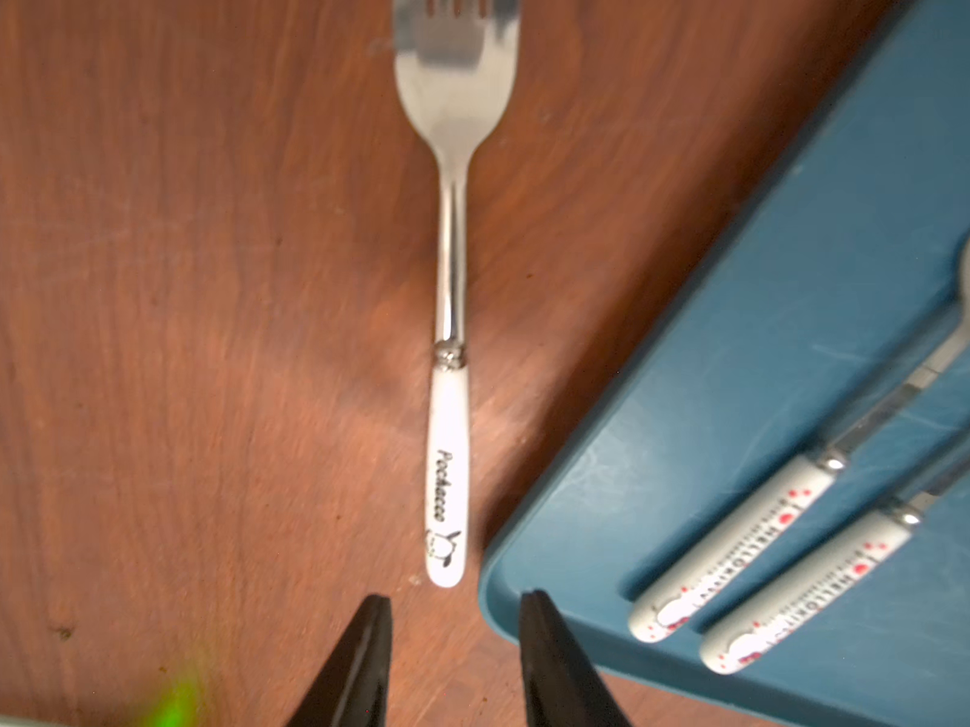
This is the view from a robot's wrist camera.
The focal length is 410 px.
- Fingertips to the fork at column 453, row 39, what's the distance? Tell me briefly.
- 0.109 meters from the fingertips.
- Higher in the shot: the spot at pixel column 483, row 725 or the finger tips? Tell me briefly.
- In the shot, the finger tips appear higher than the spot at pixel column 483, row 725.
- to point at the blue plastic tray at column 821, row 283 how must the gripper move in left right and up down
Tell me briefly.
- 0.085 meters right and 0.061 meters up.
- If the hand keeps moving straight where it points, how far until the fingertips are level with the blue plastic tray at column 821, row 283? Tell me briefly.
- Looks like 0.032 meters.
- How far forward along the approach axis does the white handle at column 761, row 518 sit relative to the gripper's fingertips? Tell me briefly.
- 0.025 meters in the pointing direction.
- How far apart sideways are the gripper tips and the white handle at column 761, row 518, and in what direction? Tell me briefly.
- I'd say 0.087 meters right.
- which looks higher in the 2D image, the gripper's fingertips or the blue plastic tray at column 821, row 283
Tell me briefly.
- The blue plastic tray at column 821, row 283 is higher in the 2D image.
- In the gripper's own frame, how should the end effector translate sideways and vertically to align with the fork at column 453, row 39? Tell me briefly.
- Go 0.002 meters left and 0.105 meters up.
